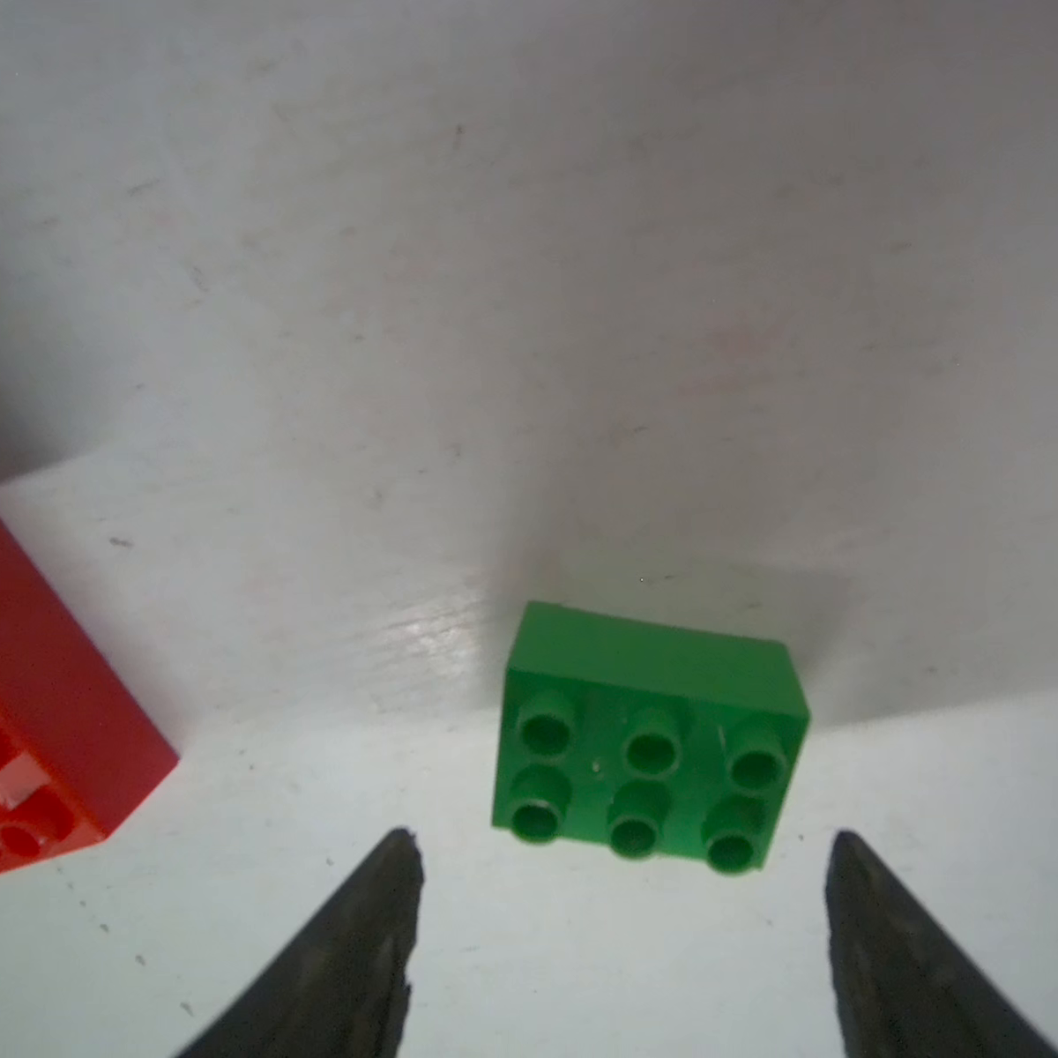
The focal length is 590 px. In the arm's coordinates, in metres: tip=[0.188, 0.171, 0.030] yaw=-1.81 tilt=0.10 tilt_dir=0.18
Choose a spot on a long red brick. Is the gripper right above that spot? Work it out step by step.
Long red brick: pixel (35, 677)
Going straight down, the gripper lands at: (615, 845)
Error right in the picture: about -0.103 m
Error up in the picture: about 0.019 m
Picture right, in the arm's axes = (cos(yaw), sin(yaw)) = (cos(-1.81), sin(-1.81)) = (-0.237, -0.972)
Picture up, in the arm's axes = (-sin(yaw), cos(yaw)) = (0.972, -0.237)
Move = error right * picture right + error up * picture up = -0.103 * (-0.237, -0.972) + 0.019 * (0.972, -0.237) = (0.043, 0.096) m
New position = tip + move = (0.188, 0.171) + (0.043, 0.096) = (0.231, 0.267) m
Length of the move = sqrt(0.043^2 + 0.096^2) = 0.105 m
Lined up (within 0.02 m)? 0.105 >= 0.02, so no
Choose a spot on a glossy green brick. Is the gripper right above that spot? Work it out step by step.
Glossy green brick: pixel (650, 733)
Going straight down, the gripper lands at: (615, 845)
Error right in the picture: about 0.005 m
Error up in the picture: about 0.022 m
Picture right, in the arm's axes = (cos(yaw), sin(yaw)) = (cos(-1.81), sin(-1.81)) = (-0.237, -0.972)
Picture up, in the arm's axes = (-sin(yaw), cos(yaw)) = (0.972, -0.237)
Move = error right * picture right + error up * picture up = 0.005 * (-0.237, -0.972) + 0.022 * (0.972, -0.237) = (0.020, -0.010) m
New position = tip + move = (0.188, 0.171) + (0.020, -0.010) = (0.208, 0.161) m
Length of the move = sqrt(0.020^2 + (-0.010)^2) = 0.022 m
Lined up (within 0.02 m)? 0.022 >= 0.02, so no
